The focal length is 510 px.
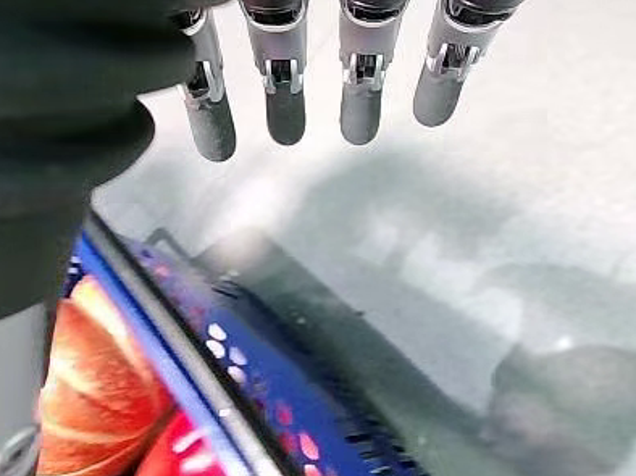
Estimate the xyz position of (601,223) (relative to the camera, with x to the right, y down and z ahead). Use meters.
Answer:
(0.280, -0.014, 0.508)

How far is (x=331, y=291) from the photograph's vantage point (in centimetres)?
61.2

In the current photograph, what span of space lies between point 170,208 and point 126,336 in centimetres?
36.6

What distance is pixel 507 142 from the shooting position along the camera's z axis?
56.6 centimetres

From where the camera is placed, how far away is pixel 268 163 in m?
0.711

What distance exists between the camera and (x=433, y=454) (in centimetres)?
51.9

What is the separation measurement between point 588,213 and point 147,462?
0.477 meters

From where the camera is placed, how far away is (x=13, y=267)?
2.41 inches

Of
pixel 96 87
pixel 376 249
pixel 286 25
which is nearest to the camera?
pixel 96 87

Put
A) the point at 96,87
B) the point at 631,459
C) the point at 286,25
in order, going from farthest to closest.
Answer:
the point at 631,459 → the point at 286,25 → the point at 96,87

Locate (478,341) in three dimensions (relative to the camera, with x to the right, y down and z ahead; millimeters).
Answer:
(167, 108, 529)

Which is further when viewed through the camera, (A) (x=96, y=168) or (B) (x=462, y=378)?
(B) (x=462, y=378)

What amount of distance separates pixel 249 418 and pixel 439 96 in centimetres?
17.1

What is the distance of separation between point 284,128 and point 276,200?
0.511 metres

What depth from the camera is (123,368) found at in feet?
1.480

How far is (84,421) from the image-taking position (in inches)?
17.56

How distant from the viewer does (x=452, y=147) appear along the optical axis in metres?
0.588

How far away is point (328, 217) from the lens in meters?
0.643

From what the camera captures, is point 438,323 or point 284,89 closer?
point 284,89

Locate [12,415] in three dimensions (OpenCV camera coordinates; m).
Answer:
(-0.045, 0.026, 0.074)

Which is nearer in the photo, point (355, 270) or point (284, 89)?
point (284, 89)

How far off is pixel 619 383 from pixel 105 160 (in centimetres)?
53.2
